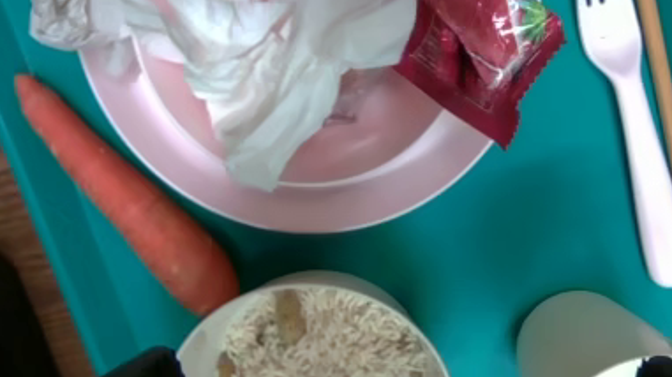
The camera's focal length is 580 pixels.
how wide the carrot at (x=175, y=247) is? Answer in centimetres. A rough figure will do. 2 centimetres
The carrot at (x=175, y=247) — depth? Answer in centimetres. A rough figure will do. 24 centimetres
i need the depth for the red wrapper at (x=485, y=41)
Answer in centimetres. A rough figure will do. 18 centimetres
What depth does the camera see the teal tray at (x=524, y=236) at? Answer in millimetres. 270 millimetres
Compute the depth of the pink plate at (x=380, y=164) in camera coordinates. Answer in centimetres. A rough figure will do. 21 centimetres
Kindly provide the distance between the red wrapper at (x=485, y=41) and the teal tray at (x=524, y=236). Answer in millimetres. 122 millimetres
